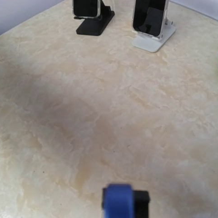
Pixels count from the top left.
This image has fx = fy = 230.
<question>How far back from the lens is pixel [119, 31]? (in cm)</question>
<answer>approximately 56.7 cm</answer>
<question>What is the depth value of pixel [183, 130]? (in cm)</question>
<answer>approximately 36.6 cm</answer>
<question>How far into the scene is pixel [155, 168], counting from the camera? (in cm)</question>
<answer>approximately 33.5 cm</answer>
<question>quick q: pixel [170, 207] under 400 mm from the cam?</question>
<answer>yep</answer>
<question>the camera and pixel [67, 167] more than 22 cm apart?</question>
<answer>yep</answer>
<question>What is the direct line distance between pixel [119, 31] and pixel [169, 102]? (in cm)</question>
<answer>approximately 25.7 cm</answer>
